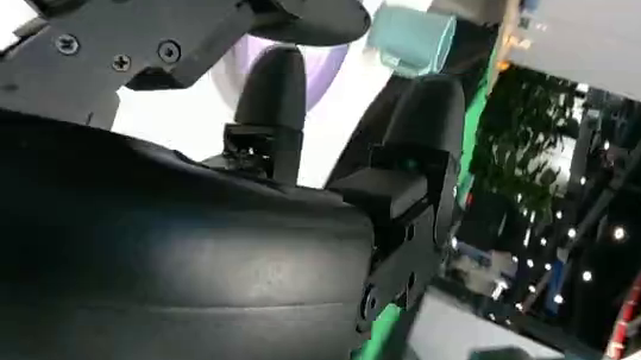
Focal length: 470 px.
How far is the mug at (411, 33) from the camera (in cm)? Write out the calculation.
Real size ≈ 8.6 cm
Edge pixels: (404, 75), (416, 11)
Apparent size = √((416 − 404)² + (75 − 11)²) = 65 px
Distance from the camera = focal length × real size ÷ apparent size = 470 × 8.6 ÷ 65 = 62.2 cm
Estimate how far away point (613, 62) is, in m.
2.341
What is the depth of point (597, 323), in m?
5.146
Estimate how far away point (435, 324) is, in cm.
158.6
